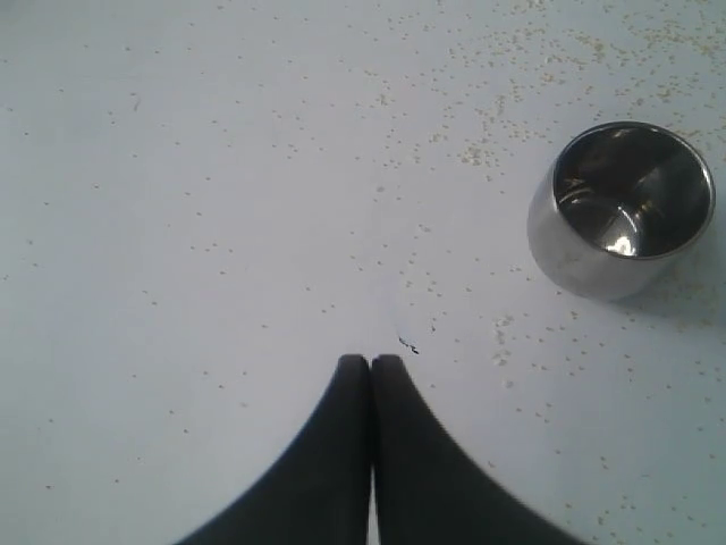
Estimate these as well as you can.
Estimate the camera's range to the small steel cup at column 621, row 210. In cm, please. Answer: I'd say 30.7 cm.
depth from camera for the spot at pixel column 477, row 484
In cm, please. Answer: About 7.1 cm.
what is distance of the spot at pixel column 577, row 355 to the camera
In cm, please. Answer: About 29.8 cm.
For this image, determine the depth of the spot at pixel column 381, row 59. In cm, please. Answer: Close to 38.2 cm.
What's the depth to the spot at pixel column 516, row 320 (cm)? Answer: It's roughly 30.9 cm from the lens.
Camera distance of the spot at pixel column 478, row 122 (cm)? Answer: 35.4 cm, roughly.
Is the spot at pixel column 667, row 48 nearer to the point the photo was taken from than the spot at pixel column 98, row 521? Reply YES or NO. Answer: NO.
